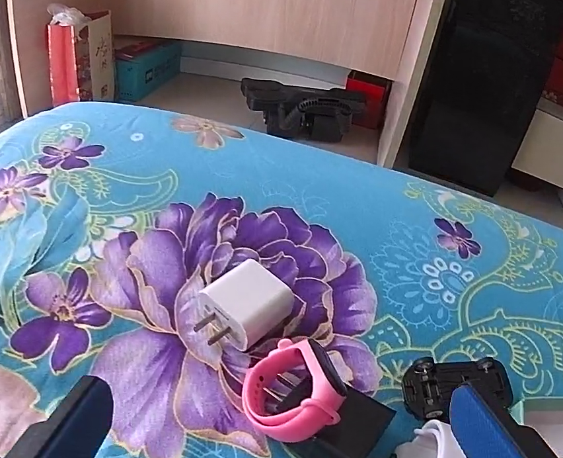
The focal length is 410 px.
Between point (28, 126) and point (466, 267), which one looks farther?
point (28, 126)

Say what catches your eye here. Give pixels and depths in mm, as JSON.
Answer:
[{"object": "bedspread", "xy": [470, 257], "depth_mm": 315}]

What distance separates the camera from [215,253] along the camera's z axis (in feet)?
0.940

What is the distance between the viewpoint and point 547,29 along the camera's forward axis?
86.9cm

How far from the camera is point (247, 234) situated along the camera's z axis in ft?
1.002

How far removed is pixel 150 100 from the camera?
1422mm

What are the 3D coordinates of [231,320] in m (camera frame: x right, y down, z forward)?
(-0.028, 0.051, 0.223)

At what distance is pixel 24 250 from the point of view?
10.04 inches

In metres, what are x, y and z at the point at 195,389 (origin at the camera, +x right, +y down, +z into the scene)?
(-0.047, 0.087, 0.207)

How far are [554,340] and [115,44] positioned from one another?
1621 mm

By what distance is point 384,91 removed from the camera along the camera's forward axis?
133.7 cm

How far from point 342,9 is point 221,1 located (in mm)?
425

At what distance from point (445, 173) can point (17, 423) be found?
1324 millimetres

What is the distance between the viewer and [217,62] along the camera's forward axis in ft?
5.234

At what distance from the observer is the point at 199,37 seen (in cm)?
137.7

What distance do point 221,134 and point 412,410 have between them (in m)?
0.319

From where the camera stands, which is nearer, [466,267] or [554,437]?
[554,437]

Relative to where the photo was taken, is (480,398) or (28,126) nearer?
(480,398)
